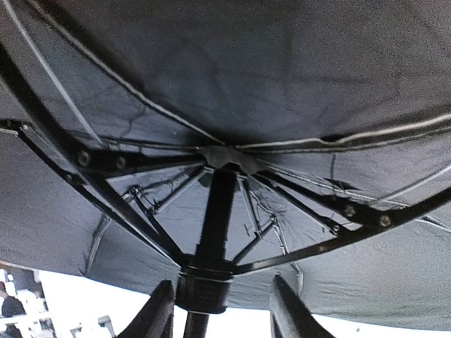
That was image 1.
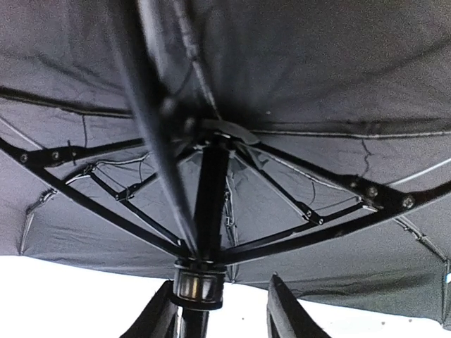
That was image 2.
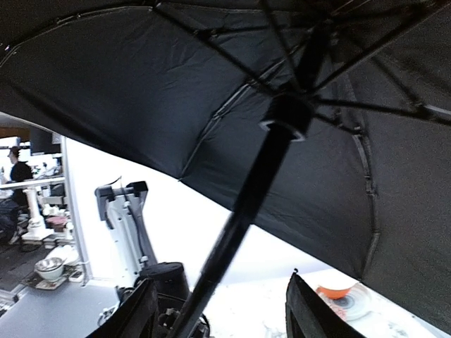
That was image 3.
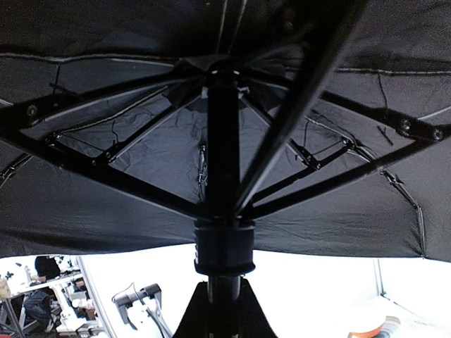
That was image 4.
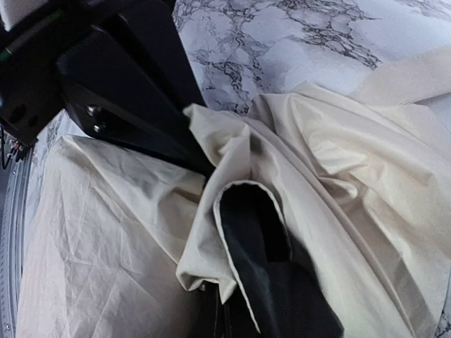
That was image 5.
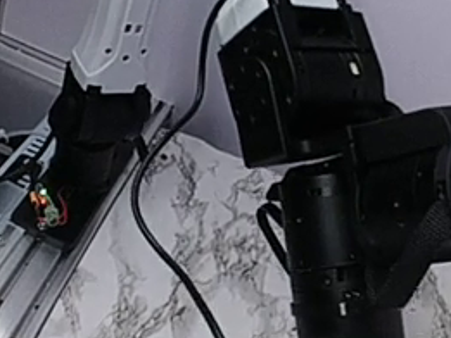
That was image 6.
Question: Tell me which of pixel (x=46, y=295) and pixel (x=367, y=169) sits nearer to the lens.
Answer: pixel (x=367, y=169)

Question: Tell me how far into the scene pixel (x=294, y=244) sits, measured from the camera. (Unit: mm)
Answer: roughly 301 mm

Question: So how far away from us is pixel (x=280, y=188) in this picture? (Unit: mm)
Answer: roughly 311 mm

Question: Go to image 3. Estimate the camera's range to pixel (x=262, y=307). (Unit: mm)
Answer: roughly 623 mm

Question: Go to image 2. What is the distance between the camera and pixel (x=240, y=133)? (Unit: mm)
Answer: roughly 82 mm

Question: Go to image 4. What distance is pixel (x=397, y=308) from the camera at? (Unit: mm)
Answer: roughly 558 mm

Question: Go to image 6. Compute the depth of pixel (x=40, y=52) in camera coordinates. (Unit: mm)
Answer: roughly 819 mm

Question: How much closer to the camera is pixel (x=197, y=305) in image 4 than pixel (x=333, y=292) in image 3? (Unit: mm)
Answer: 514 mm

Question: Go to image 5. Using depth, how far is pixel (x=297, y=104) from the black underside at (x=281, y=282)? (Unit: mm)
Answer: roughly 78 mm

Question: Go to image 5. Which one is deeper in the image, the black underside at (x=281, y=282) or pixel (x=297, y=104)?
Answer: pixel (x=297, y=104)

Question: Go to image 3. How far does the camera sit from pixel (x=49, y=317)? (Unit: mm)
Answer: roughly 506 mm

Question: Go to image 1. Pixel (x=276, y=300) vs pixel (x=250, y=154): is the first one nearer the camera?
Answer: yes

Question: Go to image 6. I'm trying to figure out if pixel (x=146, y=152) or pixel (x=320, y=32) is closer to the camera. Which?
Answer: pixel (x=320, y=32)

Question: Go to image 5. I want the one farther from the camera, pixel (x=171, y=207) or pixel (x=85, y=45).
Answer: pixel (x=171, y=207)

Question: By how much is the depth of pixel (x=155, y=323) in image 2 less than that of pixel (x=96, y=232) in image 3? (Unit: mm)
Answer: 705 mm

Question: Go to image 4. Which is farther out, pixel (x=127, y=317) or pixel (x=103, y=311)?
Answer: pixel (x=103, y=311)

